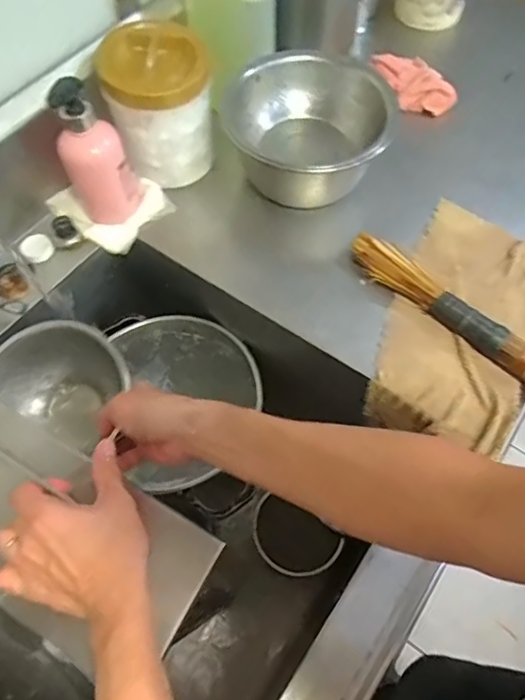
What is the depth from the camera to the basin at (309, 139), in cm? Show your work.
Opposite edges: (220, 120), (395, 120)
Actual span across the line of sight ≈ 24.7 cm
Apparent span = 395 − 220 = 175 px
Focal length ≈ 530 px
Distance = focal length × actual span ÷ apparent span = 530 × 24.7 ÷ 175 = 74.8 cm
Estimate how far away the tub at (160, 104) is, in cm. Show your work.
Opposite edges: (165, 20), (165, 188)
Actual span across the line of sight ≈ 23.3 cm
Apparent span = 188 − 20 = 168 px
Distance = focal length × actual span ÷ apparent span = 530 × 23.3 ÷ 168 = 73.5 cm
